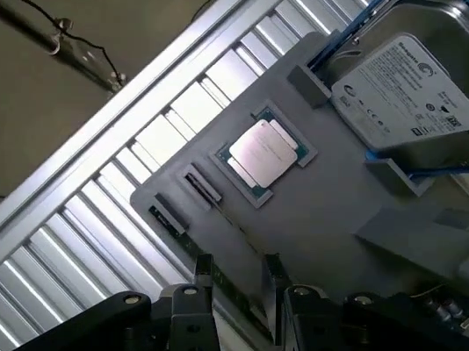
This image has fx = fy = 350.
The processor chip at (264, 153) measures 1.7 inches across.
For the tray at (327, 215) versus the hard drive at (405, 93), closer to the camera is the hard drive.
The camera depth at the processor chip at (264, 153) is 10.3 inches.
